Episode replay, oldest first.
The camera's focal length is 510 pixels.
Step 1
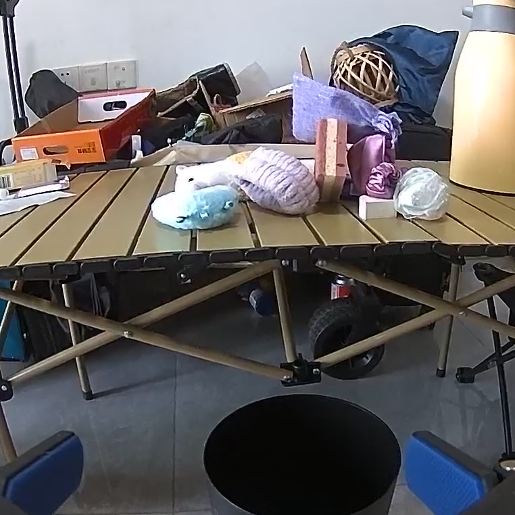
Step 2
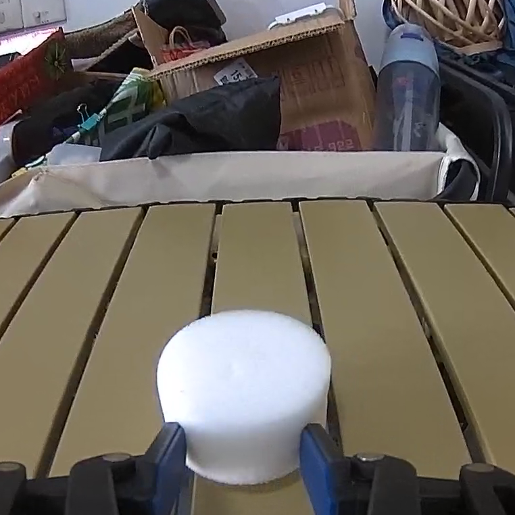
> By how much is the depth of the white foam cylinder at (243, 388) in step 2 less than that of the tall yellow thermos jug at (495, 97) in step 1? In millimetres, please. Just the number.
466
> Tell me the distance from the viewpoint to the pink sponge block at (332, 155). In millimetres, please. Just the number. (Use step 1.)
524
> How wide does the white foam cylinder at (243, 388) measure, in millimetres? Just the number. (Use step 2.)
53
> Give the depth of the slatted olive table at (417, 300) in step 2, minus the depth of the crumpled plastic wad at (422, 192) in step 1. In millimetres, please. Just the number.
-234
